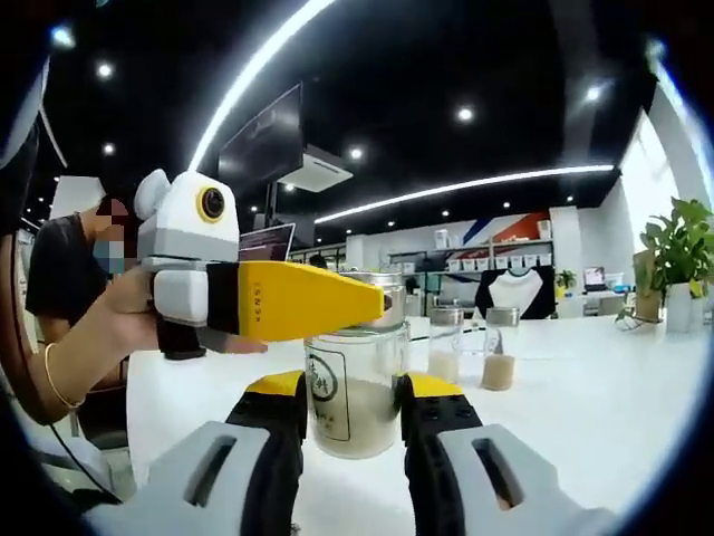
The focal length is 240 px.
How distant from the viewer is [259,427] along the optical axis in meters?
0.061

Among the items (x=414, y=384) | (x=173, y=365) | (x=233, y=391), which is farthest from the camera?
(x=173, y=365)

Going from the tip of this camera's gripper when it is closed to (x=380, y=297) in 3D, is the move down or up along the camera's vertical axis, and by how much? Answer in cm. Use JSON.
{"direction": "up", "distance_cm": 4.6}

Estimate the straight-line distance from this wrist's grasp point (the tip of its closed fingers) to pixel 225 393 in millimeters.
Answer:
262

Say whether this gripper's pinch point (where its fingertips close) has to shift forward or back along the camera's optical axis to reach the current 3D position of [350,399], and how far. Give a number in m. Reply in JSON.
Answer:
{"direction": "back", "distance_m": 0.044}

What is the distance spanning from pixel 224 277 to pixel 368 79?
2.613 m

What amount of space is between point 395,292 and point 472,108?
3.057m

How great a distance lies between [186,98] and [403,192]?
13.503ft

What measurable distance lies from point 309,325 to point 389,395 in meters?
0.051

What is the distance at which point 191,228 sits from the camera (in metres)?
0.123

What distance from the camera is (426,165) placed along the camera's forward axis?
11.522 feet

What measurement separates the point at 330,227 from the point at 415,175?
9.078 feet

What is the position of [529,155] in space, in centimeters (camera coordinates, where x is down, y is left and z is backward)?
(-178.0, -278.4, -264.9)

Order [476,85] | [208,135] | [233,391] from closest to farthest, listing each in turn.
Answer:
[233,391]
[476,85]
[208,135]

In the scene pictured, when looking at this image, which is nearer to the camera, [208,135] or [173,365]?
[173,365]

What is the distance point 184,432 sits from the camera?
146mm

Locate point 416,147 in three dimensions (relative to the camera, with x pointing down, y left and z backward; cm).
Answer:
(-175.2, -91.5, -304.2)

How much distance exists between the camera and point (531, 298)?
87.7 centimetres

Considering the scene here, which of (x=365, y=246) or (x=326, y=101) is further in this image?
(x=365, y=246)

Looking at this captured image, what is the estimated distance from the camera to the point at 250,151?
0.783 m

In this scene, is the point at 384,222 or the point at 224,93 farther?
the point at 384,222

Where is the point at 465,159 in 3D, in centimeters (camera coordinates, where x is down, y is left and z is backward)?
(-172.8, -177.5, -315.6)

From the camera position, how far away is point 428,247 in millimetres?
5450

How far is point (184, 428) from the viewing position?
0.503 ft

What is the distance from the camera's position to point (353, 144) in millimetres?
3039

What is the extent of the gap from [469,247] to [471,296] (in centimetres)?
118.5

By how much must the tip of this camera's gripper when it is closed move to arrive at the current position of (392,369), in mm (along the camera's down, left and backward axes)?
(-14, -4, 39)
